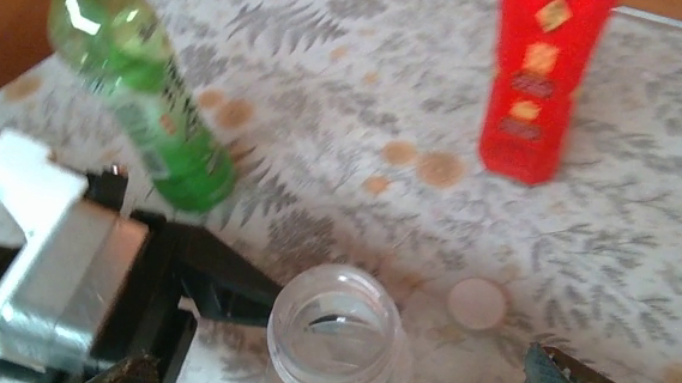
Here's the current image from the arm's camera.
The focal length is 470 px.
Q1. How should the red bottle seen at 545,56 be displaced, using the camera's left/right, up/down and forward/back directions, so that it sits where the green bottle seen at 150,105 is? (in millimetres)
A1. 249 left, 22 down, 32 forward

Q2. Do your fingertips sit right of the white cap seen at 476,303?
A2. Nope

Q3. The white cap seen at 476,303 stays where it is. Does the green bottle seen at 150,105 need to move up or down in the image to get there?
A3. down

